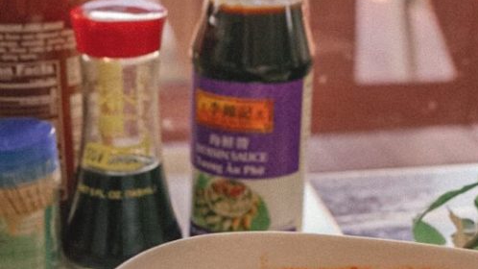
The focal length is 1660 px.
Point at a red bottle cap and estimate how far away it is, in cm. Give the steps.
Pixel: (119, 26)
Edges: (74, 29), (163, 24)
Size in pixels = √((163 − 74)² + (29 − 24)²) = 89 px
Real size ≈ 4.1 cm
Distance = focal length × real size / size in pixels = 1660 × 4.1 / 89 = 76.5 cm
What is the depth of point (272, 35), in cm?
77.6
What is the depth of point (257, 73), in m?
0.77
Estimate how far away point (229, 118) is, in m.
0.76
